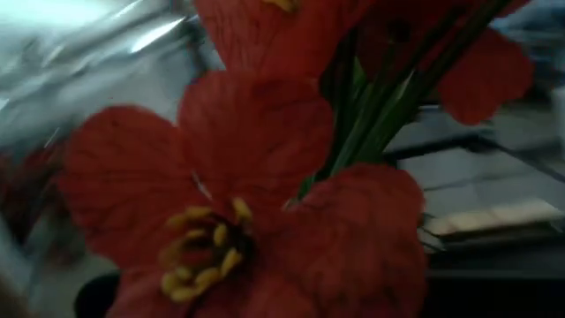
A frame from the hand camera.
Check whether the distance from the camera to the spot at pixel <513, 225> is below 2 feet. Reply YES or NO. NO
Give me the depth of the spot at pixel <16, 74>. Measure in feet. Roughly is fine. 14 feet
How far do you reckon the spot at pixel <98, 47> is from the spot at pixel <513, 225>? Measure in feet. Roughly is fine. 17 feet
